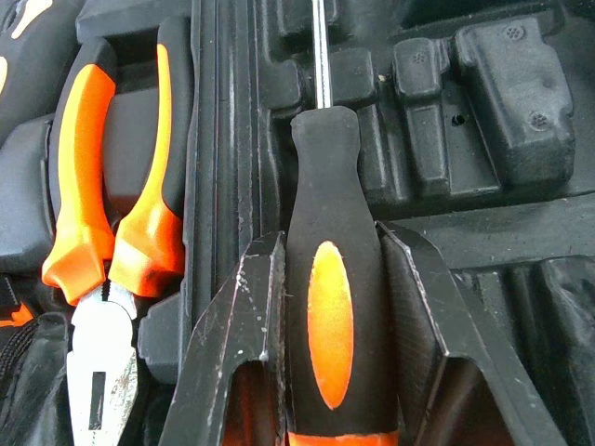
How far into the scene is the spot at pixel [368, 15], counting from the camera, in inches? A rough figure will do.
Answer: It's about 5 inches away.
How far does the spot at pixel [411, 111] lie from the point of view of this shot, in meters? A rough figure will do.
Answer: About 0.11 meters.
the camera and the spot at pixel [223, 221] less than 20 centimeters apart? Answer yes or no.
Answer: yes
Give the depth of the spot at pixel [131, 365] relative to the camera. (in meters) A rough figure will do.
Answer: Estimated at 0.10 meters.
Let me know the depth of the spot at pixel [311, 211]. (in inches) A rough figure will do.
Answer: Approximately 3 inches.
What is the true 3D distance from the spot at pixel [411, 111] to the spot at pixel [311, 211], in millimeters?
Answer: approx 48 millimeters
